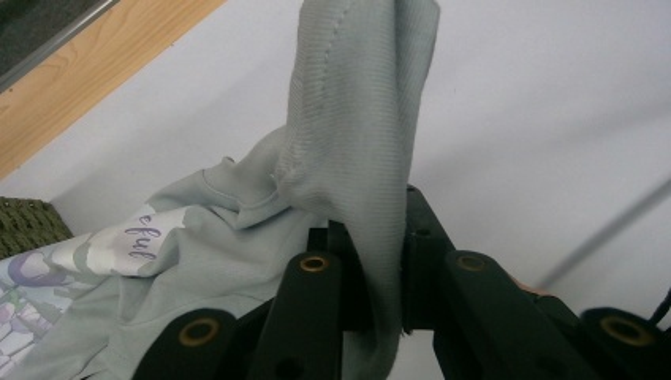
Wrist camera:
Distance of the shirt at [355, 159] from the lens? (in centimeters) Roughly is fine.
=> 8 cm
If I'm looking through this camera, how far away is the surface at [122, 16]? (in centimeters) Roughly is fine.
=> 38 cm
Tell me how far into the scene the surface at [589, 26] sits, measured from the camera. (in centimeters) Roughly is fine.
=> 32 cm
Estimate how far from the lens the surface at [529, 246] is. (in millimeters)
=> 307 mm
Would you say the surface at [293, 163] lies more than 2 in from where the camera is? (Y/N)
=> Y
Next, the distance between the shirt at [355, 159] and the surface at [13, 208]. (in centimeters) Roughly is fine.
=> 36 cm
